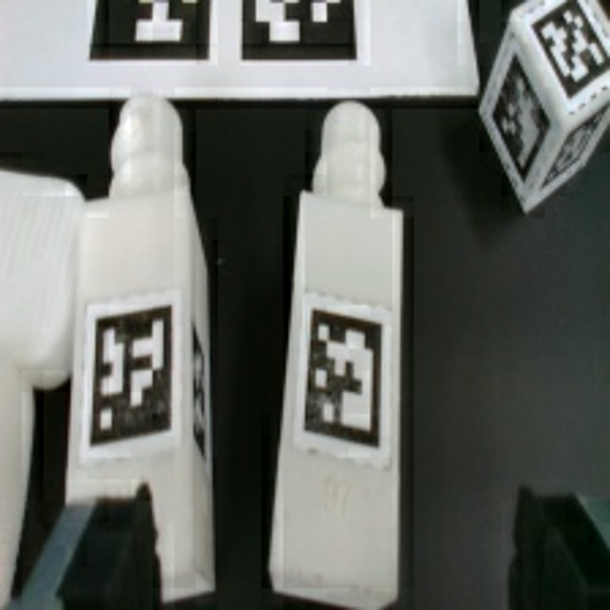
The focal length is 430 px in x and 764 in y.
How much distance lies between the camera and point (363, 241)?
122 mm

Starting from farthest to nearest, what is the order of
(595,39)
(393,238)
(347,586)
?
(595,39) → (393,238) → (347,586)

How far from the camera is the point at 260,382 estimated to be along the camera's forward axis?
0.142 meters

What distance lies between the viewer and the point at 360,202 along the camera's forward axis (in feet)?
0.412

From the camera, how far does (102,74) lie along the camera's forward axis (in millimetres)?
170

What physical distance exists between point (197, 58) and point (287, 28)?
0.037 m

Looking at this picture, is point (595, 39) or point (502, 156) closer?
point (595, 39)

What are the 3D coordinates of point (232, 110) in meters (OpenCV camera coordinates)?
(-0.030, -0.042, 0.169)

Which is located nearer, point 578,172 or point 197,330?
point 197,330

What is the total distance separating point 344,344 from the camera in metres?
0.115

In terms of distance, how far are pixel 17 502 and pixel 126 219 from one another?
0.056 meters

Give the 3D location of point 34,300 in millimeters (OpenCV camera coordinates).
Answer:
(-79, 0, 124)

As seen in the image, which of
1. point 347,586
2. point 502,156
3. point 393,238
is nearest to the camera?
point 347,586

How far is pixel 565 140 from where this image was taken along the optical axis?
0.143 meters

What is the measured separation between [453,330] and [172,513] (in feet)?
0.317

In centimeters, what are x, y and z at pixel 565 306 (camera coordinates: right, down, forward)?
(9.0, 0.1, 15.2)

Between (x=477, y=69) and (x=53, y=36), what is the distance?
0.173 meters

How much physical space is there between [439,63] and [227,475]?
12.4 cm

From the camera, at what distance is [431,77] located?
17.5 centimetres

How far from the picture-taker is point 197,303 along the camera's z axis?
5.05 inches

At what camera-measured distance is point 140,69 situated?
0.563ft

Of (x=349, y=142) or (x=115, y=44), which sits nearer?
(x=349, y=142)

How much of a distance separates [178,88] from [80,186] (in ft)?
0.137
